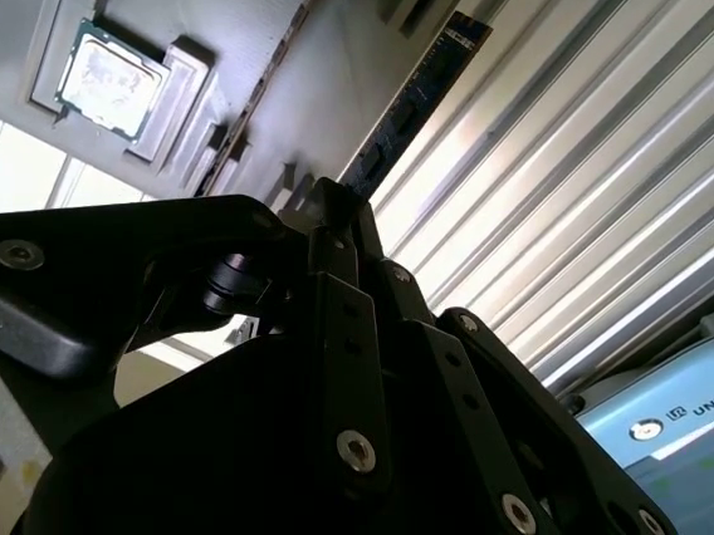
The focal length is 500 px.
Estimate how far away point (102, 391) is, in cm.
7.0
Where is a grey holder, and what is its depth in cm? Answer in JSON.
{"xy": [184, 73], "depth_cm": 20.2}
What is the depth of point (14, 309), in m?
0.07
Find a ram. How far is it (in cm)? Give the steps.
Position in the image: (419, 107)
Edges: (351, 188), (473, 21)
Apparent span = √((473 − 351)² + (188 − 21)²) = 207 px
Physical span ≈ 5.7 cm
Depth = focal length × physical span ÷ apparent span = 500 × 5.7 ÷ 207 = 13.8 cm
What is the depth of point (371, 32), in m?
0.20
